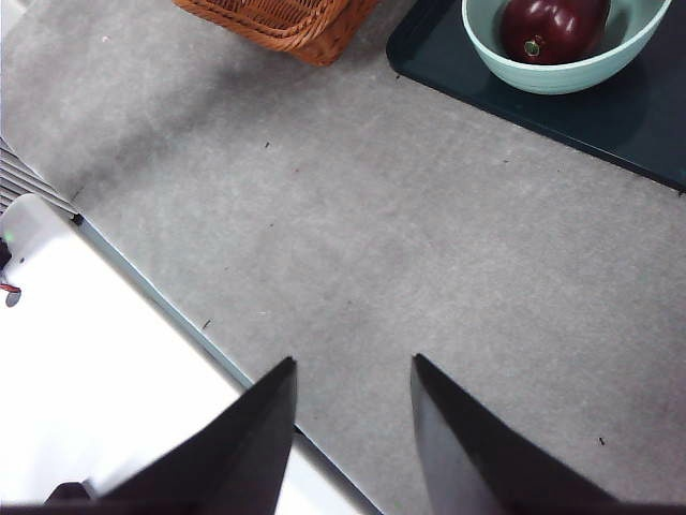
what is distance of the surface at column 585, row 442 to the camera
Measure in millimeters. 259 millimetres.
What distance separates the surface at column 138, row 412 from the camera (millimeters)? 365 millimetres.
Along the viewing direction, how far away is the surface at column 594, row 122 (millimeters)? 314 millimetres.
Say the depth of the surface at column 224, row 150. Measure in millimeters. 429 millimetres.
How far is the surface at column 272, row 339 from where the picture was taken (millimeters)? 347 millimetres.
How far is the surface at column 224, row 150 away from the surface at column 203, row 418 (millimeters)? 226 millimetres.
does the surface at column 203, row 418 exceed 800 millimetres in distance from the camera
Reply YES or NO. NO.
